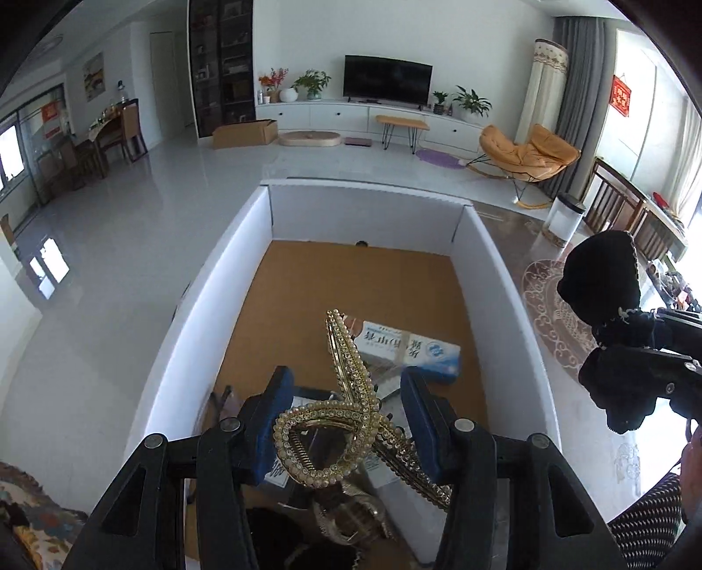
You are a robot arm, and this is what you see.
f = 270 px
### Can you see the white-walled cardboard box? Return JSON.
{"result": true}

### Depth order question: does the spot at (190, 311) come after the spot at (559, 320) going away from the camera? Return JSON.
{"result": false}

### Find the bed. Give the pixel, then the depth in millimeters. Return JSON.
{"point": null, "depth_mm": null}

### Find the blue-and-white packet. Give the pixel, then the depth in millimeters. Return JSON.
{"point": [412, 348], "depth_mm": 251}

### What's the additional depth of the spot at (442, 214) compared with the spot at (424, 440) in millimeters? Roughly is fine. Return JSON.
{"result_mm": 275}

